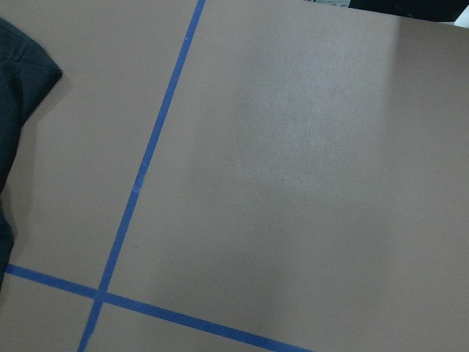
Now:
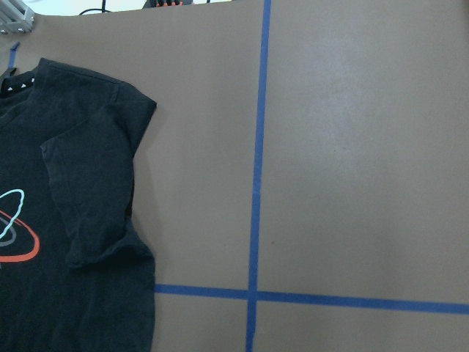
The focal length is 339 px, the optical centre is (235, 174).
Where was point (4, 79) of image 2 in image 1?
out of view
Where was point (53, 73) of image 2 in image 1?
out of view
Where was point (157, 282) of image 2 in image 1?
[10, 262]
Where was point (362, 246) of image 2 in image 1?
[222, 269]
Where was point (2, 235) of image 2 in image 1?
out of view
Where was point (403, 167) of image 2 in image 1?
[285, 198]
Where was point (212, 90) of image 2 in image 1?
[123, 72]
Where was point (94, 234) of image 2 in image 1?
out of view
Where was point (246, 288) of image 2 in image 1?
[96, 287]
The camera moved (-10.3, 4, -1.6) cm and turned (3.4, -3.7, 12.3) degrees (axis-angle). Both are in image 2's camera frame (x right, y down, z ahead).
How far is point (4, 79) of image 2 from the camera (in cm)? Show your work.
Same point in image 1: out of view, so can't triangulate
Estimated depth ≈ 51.1 cm
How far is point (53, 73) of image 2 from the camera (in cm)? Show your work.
Same point in image 1: out of view, so can't triangulate
Estimated depth ≈ 49.8 cm
